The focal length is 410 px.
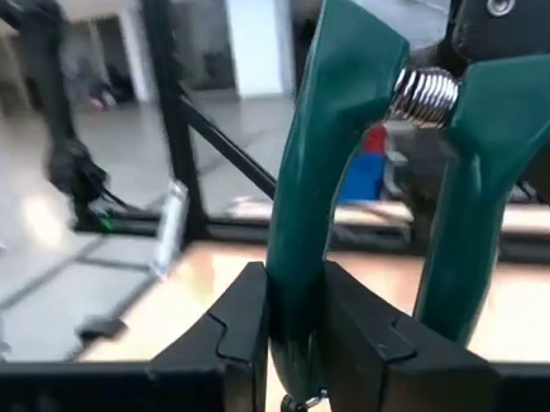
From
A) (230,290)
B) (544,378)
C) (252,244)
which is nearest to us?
(544,378)

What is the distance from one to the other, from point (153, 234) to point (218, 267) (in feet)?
0.63

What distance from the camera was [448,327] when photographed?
94 mm

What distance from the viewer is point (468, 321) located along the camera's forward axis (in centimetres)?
9.5

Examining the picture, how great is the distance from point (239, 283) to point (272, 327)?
14 mm

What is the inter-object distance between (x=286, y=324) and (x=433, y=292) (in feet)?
0.11

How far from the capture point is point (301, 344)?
0.09 m

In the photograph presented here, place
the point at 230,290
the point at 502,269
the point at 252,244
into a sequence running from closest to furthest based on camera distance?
1. the point at 230,290
2. the point at 502,269
3. the point at 252,244

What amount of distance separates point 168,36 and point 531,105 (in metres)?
0.55

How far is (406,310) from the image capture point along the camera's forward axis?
1.643 feet

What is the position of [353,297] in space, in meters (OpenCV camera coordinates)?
(0.015, 0.018, 0.083)

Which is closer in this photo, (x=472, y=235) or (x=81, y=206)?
(x=472, y=235)

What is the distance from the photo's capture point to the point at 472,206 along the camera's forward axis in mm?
91

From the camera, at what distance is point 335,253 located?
64.1cm

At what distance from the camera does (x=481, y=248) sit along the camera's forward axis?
92 mm

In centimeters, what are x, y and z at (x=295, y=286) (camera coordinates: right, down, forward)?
(0.4, 1.8, 9.3)

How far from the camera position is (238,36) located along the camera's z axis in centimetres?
463.6

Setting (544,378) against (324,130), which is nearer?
(544,378)

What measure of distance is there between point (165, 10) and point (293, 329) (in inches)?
22.05

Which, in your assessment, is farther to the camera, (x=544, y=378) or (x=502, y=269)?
(x=502, y=269)

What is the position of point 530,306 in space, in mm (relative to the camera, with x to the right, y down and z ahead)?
(293, 116, 490)

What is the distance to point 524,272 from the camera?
557 millimetres
